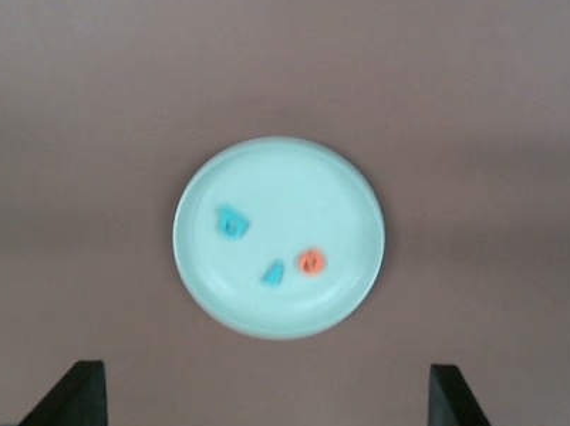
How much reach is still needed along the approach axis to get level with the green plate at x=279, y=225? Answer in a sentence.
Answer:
The fingertips would come level with the green plate after a forward move of 37.2 cm.
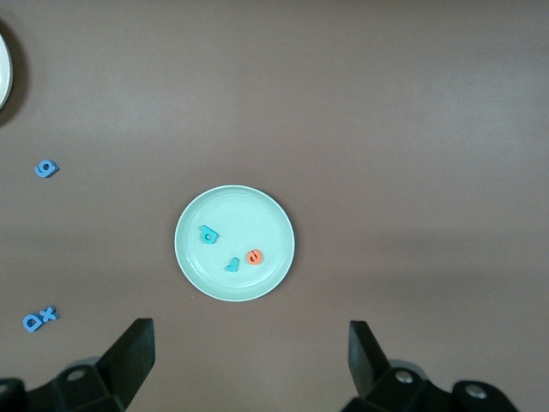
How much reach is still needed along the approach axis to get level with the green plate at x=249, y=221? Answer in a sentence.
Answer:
The fingertips would come level with the green plate after a forward move of 40.2 cm.
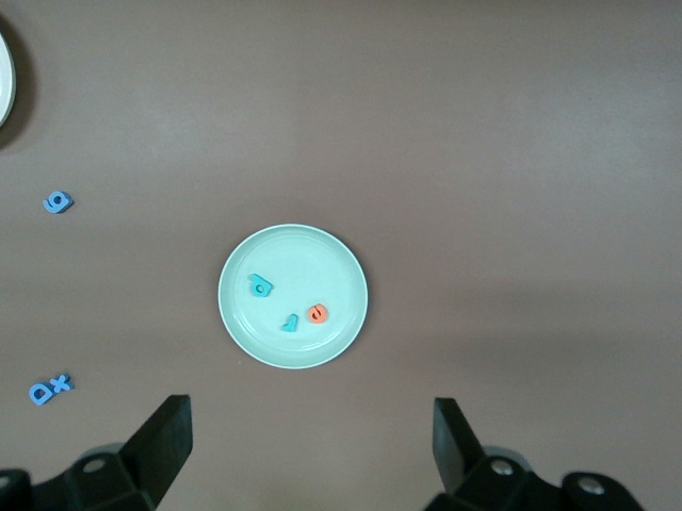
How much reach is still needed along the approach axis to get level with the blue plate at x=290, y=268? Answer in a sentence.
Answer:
The fingertips would come level with the blue plate after a forward move of 40.2 cm.
